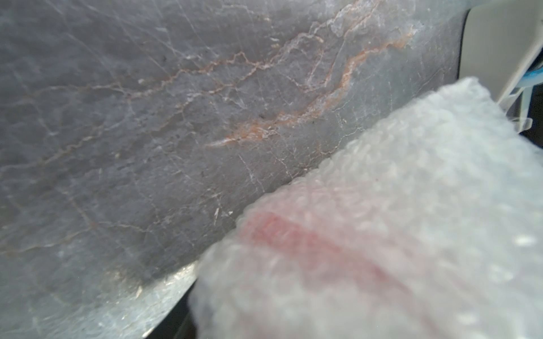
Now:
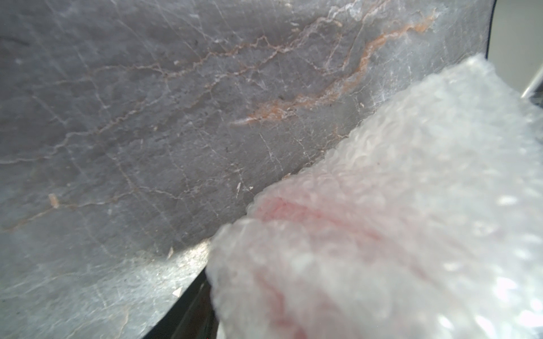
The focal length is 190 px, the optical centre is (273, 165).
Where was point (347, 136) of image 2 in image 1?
[334, 152]
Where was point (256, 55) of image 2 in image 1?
[234, 72]
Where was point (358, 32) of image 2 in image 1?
[340, 48]
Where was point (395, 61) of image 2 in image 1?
[376, 77]
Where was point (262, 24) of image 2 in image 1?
[240, 39]
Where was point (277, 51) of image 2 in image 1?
[257, 67]
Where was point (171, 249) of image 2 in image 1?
[140, 288]
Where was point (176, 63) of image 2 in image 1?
[140, 81]
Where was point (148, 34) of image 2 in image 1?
[105, 49]
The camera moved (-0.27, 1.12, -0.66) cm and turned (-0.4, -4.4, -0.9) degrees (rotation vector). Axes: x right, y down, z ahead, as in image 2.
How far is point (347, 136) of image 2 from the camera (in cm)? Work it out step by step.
In image 1: (334, 152)
Lens distortion: small
Corrected for the turn = (334, 152) rotated by (0.4, 4.4, 0.9) degrees = (351, 151)
Disparity in y = 151 − 136 = 15 px
Pixels from centre = 151 − 165 = -14 px
Depth = (focal length × move down − pixels from centre × move ahead) / disparity = (190 × 1.12 − (-14) × (-0.66)) / 15 = (212.8 − 9.24) / 15 = 203.56 / 15 = 13.6 cm
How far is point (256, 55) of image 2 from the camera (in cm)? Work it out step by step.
In image 1: (234, 72)
Lens distortion: small, but non-square pixels can throw off triangulation
Depth by eye ≈ 10.2 cm
